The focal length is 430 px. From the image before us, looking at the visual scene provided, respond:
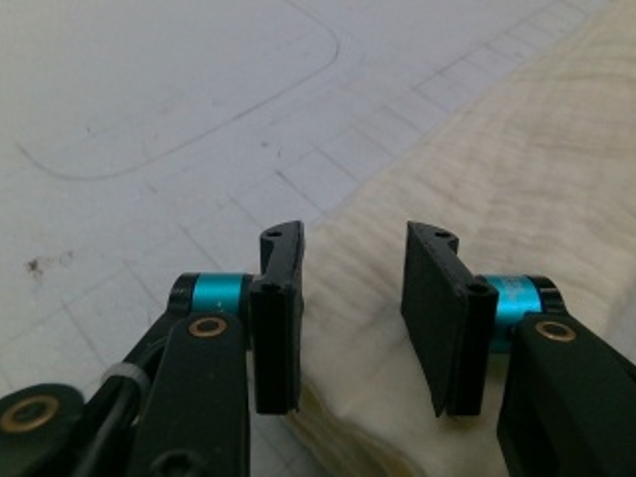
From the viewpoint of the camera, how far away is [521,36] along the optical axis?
222 millimetres

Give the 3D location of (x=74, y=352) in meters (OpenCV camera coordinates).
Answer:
(-0.063, 0.030, 0.110)

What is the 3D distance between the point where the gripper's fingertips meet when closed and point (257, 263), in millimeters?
32

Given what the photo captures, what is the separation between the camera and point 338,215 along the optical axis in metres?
0.127

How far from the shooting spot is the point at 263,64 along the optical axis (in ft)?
0.617

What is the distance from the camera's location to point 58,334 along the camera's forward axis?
11.3cm

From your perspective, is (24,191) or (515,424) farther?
(24,191)

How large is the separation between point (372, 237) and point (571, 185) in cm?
6.1

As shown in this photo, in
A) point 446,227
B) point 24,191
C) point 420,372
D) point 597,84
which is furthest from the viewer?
point 597,84

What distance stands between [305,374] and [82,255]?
0.083 meters

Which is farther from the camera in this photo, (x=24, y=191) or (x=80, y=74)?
(x=80, y=74)

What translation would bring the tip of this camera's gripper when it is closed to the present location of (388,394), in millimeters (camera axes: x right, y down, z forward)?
(4, 23, -32)

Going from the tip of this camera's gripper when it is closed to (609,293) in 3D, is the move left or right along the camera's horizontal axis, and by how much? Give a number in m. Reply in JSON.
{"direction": "right", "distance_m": 0.058}

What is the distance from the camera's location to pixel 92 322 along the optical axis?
11.5cm

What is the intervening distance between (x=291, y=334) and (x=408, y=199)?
62 mm

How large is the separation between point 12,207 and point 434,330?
133 mm

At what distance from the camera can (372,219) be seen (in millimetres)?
113

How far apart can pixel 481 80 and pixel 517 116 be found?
0.051m

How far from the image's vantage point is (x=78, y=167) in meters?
0.145

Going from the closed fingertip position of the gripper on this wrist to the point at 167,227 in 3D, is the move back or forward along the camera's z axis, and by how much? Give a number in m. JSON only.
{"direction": "forward", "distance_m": 0.023}

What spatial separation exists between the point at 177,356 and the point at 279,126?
122mm

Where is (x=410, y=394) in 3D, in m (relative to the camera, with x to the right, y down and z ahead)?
(0.017, 0.029, 0.081)

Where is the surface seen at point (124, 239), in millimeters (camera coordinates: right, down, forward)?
(-60, 0, 131)

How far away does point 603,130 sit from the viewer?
144 millimetres

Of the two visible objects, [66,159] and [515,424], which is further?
[66,159]

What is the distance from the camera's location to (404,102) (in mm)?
182

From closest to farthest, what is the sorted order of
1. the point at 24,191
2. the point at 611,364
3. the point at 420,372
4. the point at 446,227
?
the point at 611,364
the point at 420,372
the point at 446,227
the point at 24,191
